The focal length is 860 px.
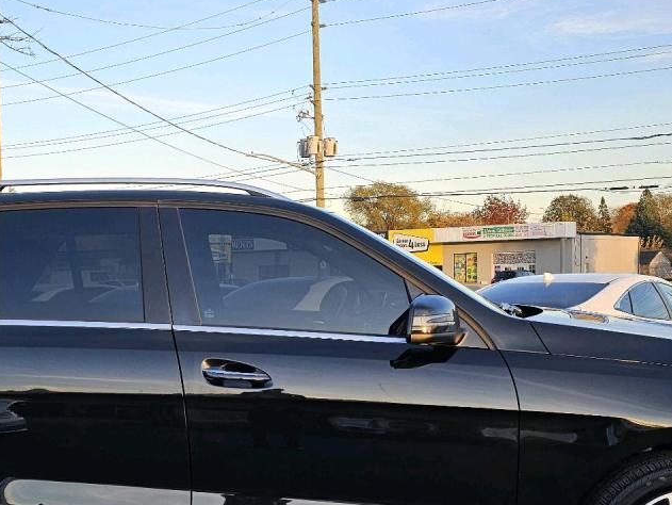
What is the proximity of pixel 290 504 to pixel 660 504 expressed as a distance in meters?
1.34

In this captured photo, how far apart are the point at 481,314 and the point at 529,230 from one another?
49962 millimetres

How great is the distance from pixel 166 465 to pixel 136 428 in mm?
167

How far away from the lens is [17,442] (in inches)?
116

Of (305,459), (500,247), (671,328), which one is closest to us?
(305,459)

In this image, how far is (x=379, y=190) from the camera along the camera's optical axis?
80214mm

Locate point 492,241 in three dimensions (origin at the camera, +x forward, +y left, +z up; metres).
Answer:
(53.92, -9.35, 0.59)

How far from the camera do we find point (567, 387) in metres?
3.18

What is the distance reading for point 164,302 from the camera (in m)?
3.16

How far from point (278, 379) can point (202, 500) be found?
51cm

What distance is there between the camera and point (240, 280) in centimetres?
326

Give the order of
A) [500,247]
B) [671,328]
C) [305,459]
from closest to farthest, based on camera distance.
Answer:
[305,459] < [671,328] < [500,247]

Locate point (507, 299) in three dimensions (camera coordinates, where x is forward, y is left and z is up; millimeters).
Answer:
(8346, -1592, -459)

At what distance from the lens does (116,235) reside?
3.27m

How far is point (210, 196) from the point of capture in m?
3.38

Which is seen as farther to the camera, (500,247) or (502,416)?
(500,247)

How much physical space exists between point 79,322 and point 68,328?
5cm

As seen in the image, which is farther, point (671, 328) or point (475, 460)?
point (671, 328)

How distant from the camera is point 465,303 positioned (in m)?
3.30

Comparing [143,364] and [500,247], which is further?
[500,247]

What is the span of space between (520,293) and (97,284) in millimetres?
6171

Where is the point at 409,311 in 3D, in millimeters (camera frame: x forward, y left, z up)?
(3080, -253, -212)

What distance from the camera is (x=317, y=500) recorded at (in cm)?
303
